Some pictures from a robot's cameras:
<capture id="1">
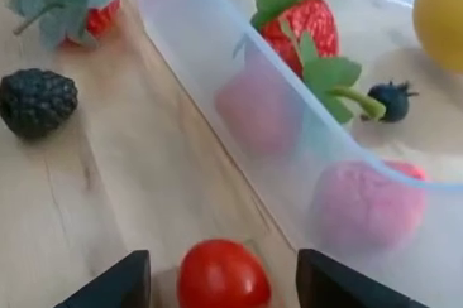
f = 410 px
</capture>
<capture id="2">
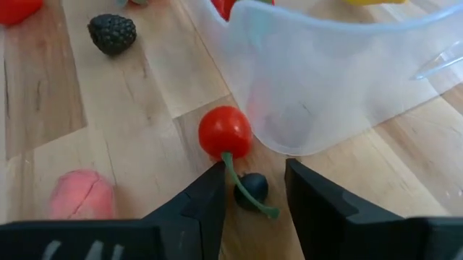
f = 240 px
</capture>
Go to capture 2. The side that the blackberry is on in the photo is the left.
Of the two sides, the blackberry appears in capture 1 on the left.
